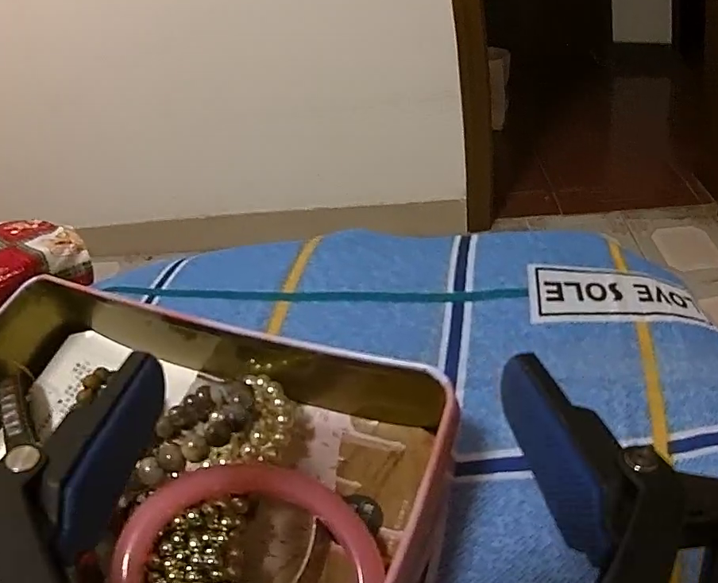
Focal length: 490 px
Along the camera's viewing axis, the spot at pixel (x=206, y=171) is 128 centimeters out.
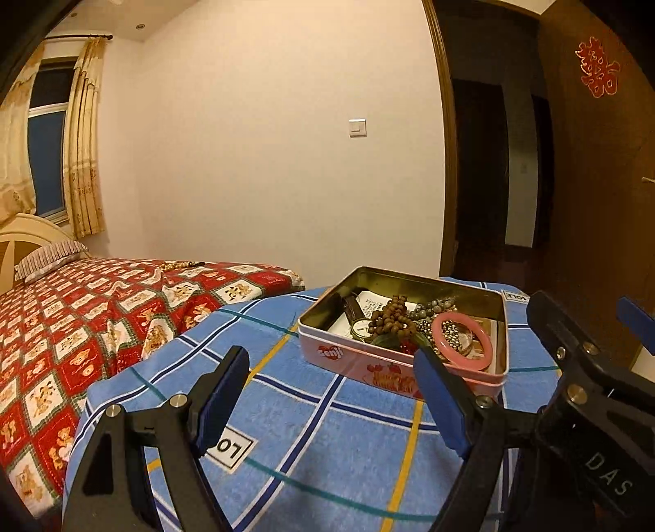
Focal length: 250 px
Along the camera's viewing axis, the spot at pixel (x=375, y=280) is 35 centimeters out.
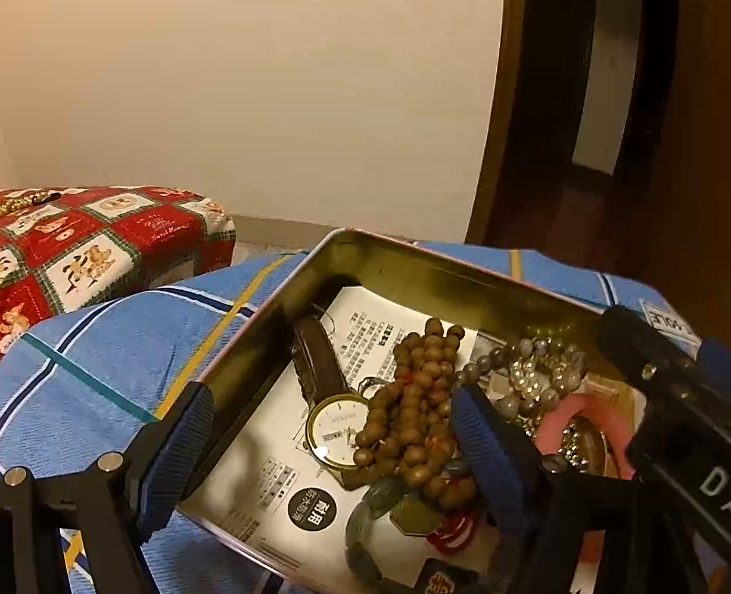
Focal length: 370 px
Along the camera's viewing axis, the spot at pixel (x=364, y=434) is 13 centimeters out.
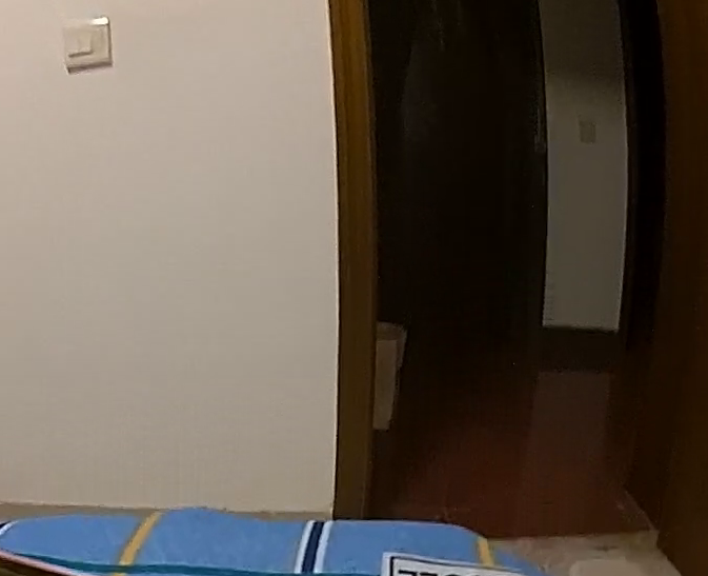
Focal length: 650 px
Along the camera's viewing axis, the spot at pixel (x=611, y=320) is 302 centimeters out.
